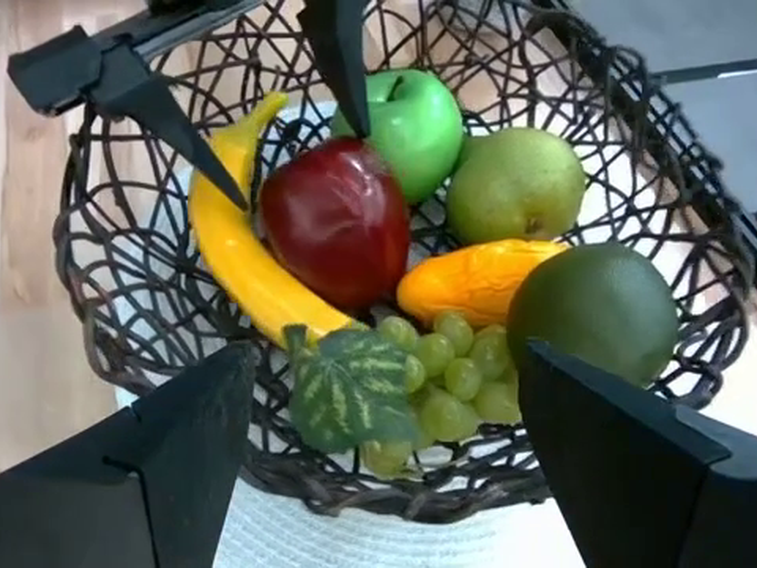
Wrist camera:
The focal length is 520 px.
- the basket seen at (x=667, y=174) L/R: right
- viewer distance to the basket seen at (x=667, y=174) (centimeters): 40
